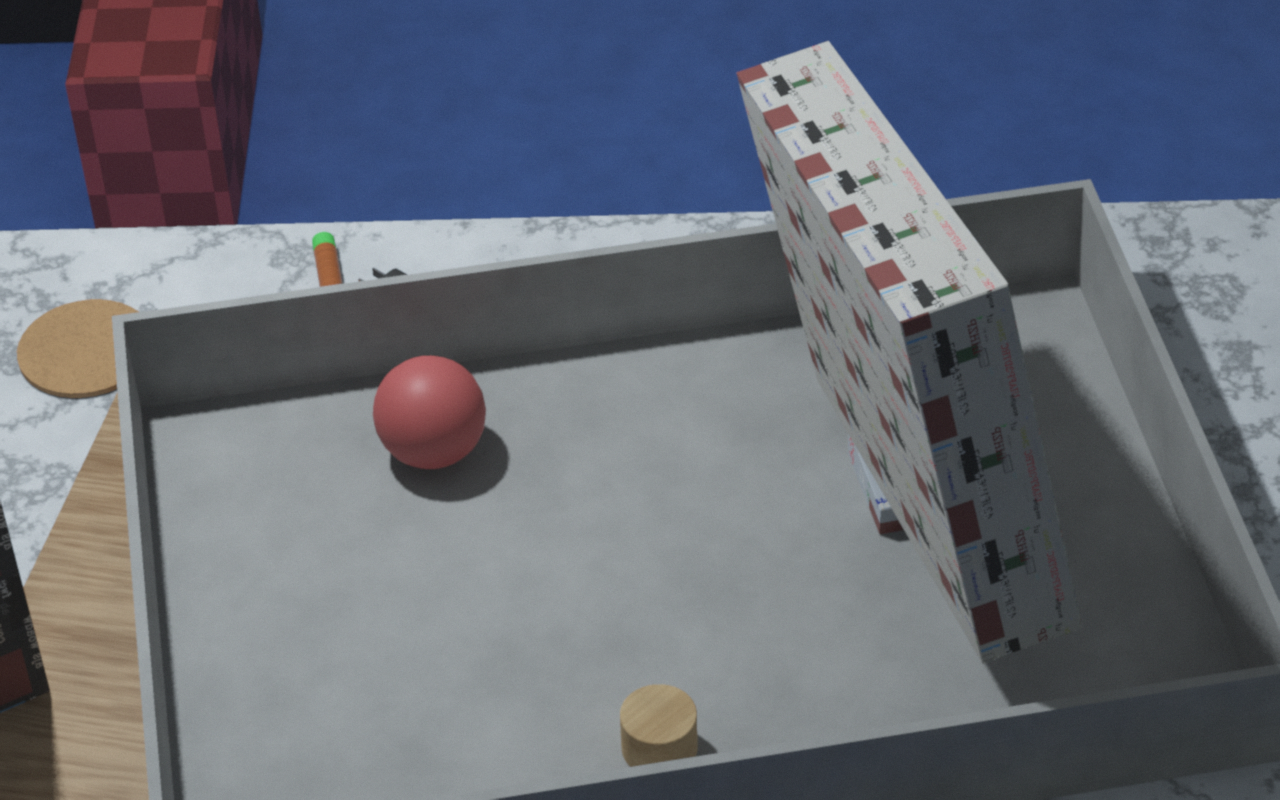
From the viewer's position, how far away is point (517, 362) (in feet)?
5.970

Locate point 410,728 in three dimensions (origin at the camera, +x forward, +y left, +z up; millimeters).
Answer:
(1617, 126, -180)

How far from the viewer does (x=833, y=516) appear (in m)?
1.721

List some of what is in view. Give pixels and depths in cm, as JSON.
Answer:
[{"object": "box", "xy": [914, 349], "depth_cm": 142.7}, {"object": "ball", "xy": [429, 412], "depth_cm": 171.0}]

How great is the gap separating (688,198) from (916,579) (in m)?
1.513

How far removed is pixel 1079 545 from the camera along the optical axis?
1699 mm

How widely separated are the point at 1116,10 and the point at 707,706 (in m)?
1.922

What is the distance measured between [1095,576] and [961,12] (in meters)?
1.783

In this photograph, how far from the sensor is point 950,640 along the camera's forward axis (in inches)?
65.00

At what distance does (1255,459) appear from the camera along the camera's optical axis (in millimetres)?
1750

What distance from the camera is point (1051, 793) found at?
5.158ft

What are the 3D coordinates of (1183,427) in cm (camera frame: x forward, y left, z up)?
(167.6, -30.8, -1.6)

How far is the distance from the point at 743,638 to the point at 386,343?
0.306m

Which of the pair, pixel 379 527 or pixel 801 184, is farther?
pixel 379 527

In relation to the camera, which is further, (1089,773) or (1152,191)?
(1152,191)

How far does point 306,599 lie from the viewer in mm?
1686

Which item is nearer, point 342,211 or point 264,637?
point 264,637

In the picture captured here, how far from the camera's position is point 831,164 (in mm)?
1563
